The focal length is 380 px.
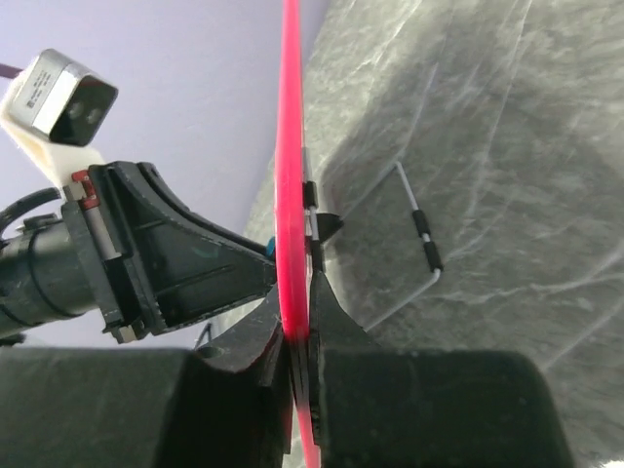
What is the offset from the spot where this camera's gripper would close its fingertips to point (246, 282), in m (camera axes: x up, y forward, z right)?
(-0.011, 0.077, -0.038)

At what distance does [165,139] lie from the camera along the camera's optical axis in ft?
2.58

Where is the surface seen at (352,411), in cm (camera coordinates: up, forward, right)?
(-1.4, 3.0, 0.3)

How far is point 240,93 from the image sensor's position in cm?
80.2

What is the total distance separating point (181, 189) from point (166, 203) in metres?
0.64

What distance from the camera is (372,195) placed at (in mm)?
431

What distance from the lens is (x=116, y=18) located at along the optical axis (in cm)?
69.3

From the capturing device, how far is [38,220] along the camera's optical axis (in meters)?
0.22

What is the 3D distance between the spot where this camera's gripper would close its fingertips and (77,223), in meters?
0.13

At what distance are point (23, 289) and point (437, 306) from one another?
27.4 centimetres

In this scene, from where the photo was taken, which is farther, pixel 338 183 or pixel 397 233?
pixel 338 183

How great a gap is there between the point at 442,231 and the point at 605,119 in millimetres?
135

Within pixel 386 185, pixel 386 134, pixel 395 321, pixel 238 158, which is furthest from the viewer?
pixel 238 158

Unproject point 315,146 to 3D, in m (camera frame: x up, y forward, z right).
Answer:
(0.138, 0.621, -0.007)

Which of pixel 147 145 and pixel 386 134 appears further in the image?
pixel 147 145

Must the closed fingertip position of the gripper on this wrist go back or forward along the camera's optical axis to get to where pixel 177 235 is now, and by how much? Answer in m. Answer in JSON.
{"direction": "forward", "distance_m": 0.069}

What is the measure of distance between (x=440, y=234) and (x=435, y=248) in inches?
0.48

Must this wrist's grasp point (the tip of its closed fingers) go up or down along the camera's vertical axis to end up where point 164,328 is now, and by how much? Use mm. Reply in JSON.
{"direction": "down", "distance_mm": 37}

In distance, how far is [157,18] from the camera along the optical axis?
2.339 feet

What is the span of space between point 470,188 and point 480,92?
0.292ft

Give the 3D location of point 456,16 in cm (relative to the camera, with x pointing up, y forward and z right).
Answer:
(21.9, 38.4, 13.9)

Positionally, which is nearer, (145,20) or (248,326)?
(248,326)

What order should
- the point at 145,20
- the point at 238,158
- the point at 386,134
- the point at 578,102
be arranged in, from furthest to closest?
the point at 238,158, the point at 145,20, the point at 386,134, the point at 578,102

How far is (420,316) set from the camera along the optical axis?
316 millimetres

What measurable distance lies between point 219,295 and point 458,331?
172 mm

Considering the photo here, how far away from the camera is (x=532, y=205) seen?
254 millimetres

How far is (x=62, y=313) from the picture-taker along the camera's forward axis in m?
0.22
